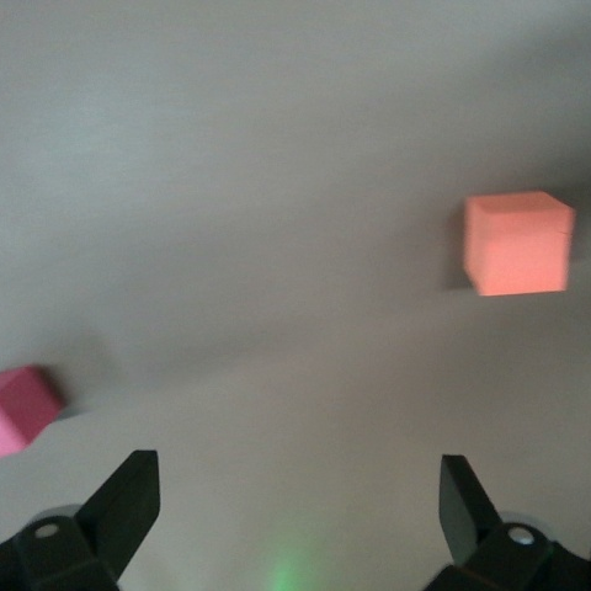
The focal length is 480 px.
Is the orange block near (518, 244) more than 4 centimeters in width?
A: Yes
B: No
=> A
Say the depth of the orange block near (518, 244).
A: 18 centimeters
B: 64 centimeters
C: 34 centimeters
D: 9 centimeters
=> C
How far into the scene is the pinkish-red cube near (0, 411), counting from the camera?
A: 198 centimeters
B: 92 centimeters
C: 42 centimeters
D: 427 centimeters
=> C
